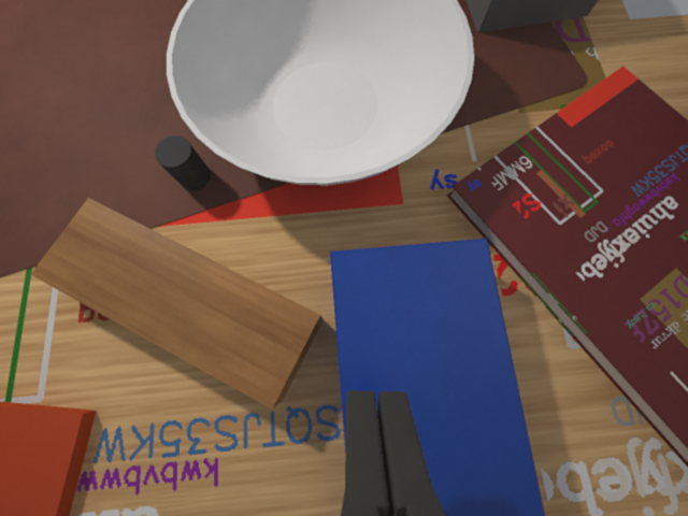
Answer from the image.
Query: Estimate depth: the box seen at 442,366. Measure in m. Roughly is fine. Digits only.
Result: 0.15
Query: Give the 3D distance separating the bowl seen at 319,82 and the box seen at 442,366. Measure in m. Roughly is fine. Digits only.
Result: 0.20
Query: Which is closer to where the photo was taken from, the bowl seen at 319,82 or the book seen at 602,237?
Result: book
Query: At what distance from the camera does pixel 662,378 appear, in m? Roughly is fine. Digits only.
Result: 0.17
